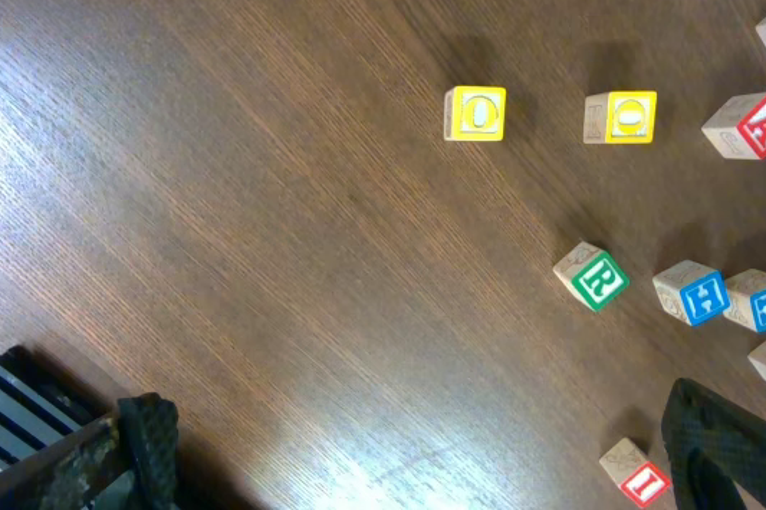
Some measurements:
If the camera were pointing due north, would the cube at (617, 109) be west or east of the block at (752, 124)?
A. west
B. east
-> A. west
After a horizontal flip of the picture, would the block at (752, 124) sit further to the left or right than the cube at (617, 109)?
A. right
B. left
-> B. left
